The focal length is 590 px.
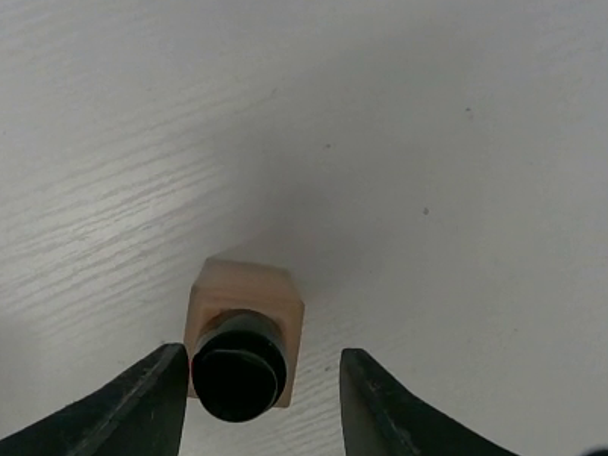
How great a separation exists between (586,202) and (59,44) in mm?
199

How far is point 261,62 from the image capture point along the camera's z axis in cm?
21.4

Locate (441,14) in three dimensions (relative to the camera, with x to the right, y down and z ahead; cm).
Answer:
(4.9, -7.5, 21.9)

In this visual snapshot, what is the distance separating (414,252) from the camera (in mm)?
225

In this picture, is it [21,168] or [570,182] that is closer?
[21,168]

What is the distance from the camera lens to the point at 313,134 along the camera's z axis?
0.218 m

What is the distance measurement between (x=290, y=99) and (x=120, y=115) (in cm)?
6.0

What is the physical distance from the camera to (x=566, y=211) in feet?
0.752

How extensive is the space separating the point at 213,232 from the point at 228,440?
0.266 feet

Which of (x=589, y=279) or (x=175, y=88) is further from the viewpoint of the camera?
(x=589, y=279)

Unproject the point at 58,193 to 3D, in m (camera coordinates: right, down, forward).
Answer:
(-0.088, -0.012, 0.210)

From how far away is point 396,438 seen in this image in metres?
0.084

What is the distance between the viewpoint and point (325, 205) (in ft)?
0.722

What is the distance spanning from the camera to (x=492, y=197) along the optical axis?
0.741ft

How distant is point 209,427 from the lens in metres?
0.222

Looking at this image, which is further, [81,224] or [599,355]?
[599,355]

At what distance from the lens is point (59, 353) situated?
214 millimetres

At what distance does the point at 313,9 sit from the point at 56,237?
121mm

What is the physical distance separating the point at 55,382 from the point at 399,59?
17.3 centimetres

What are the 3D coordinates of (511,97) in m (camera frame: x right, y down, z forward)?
(0.076, -0.047, 0.224)

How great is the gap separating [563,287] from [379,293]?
0.072 m
